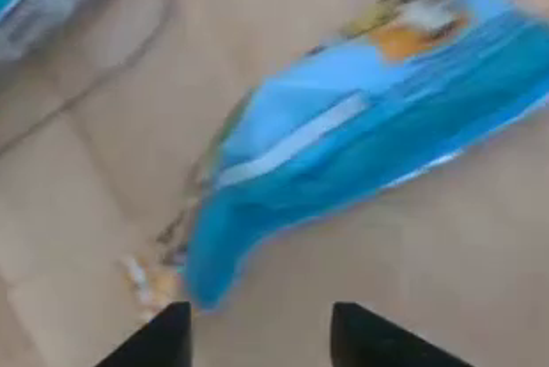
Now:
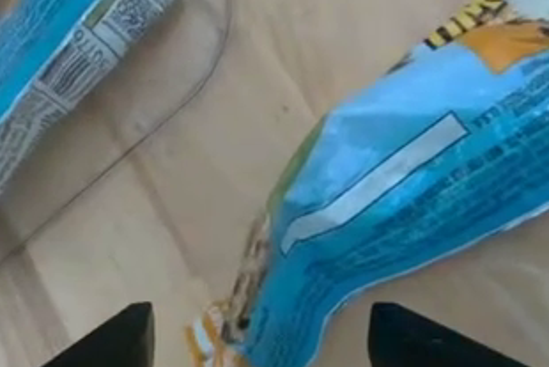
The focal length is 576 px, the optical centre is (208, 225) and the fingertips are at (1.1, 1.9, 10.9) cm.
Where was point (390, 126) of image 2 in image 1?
[309, 98]
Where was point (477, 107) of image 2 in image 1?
[376, 89]
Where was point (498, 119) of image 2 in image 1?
[390, 100]
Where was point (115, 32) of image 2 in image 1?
out of view
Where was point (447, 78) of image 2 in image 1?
[353, 65]
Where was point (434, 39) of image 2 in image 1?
[344, 33]
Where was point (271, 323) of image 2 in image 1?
[201, 253]
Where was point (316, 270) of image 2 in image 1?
[240, 211]
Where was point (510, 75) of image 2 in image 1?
[401, 67]
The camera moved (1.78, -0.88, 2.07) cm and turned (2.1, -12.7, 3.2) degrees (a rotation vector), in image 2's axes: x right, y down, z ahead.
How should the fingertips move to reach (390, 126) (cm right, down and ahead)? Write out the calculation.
Match in image 1: (309, 98)
Lens distortion: small
Corrected for the turn = (309, 98) rotated by (-2.1, 12.7, -3.2) degrees = (440, 103)
Shift in x = 440 - 390 = 50 px
Pixels from centre = 440 - 208 = 232 px
Depth = (focal length * move right - pixels from centre * move ahead) / shift = (576 * 1.78 - 232 * 2.07) / 50 = (1025.28 - 480.24) / 50 = 545.04 / 50 = 10.9 cm
Right of the camera = (x - centre x) * depth / focal length = (390 - 208) * 10.9 / 576 = 3.4 cm
Down from the camera = (y - centre y) * depth / focal length = (126 - 225) * 10.9 / 576 = -1.9 cm
Offset = (right, down, depth) - fingertips = (3.4, -1.9, 10.9) - (1.1, 1.9, 10.9) = (2.3, -3.8, 0.0) cm
If I closed now, would that point be between the fingertips? no
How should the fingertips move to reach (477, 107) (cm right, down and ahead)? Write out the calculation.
Match in image 1: (376, 89)
Lens distortion: small
Corrected for the turn = (376, 89) rotated by (-2.1, 12.7, -3.2) degrees = (516, 86)
Shift in x = 516 - 477 = 39 px
Pixels from centre = 516 - 208 = 308 px
Depth = (focal length * move right - pixels from centre * move ahead) / shift = (576 * 1.78 - 308 * 2.07) / 39 = (1025.28 - 637.56) / 39 = 387.72 / 39 = 9.9 cm
Right of the camera = (x - centre x) * depth / focal length = (477 - 208) * 9.9 / 576 = 4.6 cm
Down from the camera = (y - centre y) * depth / focal length = (107 - 225) * 9.9 / 576 = -2.0 cm
Offset = (right, down, depth) - fingertips = (4.6, -2.0, 9.9) - (1.1, 1.9, 10.9) = (3.5, -3.9, -1.0) cm
If I closed now, would that point be between the fingertips? no
